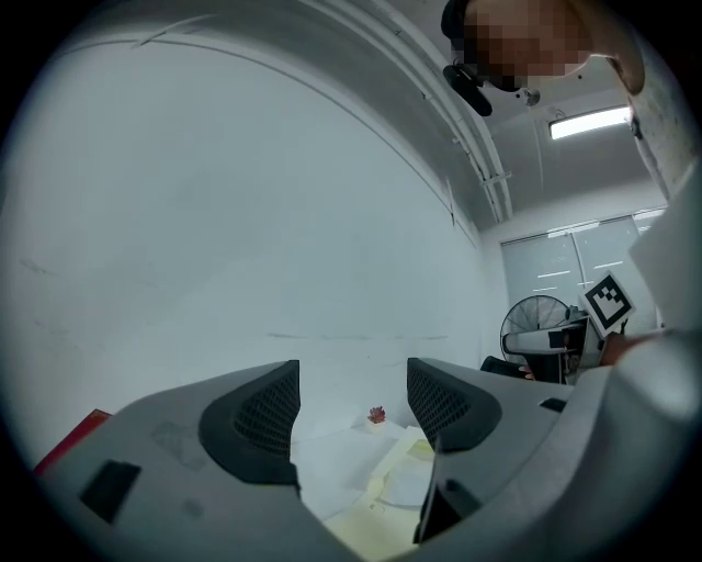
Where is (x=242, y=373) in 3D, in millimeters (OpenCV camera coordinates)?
(-51, 43, 62)

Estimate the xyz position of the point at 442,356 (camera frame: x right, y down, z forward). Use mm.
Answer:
(528, 452, 859)

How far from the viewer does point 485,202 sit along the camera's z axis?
2208mm

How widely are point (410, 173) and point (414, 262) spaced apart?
25.61 inches

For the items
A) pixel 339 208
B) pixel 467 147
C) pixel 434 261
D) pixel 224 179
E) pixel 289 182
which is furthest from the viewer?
pixel 467 147

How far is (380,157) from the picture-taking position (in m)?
0.76

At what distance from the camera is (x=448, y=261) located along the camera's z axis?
1.08m

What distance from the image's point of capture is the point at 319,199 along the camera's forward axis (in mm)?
493

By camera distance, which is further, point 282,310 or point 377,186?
point 377,186

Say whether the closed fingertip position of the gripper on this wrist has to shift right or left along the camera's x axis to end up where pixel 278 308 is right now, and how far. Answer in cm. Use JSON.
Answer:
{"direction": "left", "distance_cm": 18.7}

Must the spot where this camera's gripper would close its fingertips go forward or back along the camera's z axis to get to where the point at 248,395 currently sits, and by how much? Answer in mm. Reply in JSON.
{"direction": "back", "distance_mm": 63}

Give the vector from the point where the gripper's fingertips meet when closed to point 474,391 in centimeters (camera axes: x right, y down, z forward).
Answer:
(3.7, -1.2, -6.3)

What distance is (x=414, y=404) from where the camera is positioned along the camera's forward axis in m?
0.08

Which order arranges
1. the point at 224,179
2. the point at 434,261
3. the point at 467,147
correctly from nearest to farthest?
the point at 224,179, the point at 434,261, the point at 467,147

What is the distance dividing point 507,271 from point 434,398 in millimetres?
2766

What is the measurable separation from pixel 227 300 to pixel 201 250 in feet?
0.41

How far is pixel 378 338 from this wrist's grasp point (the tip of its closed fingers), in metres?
0.48

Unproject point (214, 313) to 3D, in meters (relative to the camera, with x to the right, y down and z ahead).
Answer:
(-0.290, 0.070, 0.284)

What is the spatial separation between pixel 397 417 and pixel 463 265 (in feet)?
4.32

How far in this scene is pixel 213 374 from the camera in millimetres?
257

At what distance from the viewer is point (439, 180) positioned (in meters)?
1.45

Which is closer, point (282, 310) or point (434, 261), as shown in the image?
point (282, 310)

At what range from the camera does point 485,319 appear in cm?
172.4

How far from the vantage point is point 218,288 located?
11.69 inches

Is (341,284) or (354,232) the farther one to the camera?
(354,232)

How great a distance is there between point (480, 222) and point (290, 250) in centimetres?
299.8

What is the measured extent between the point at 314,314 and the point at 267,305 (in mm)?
124
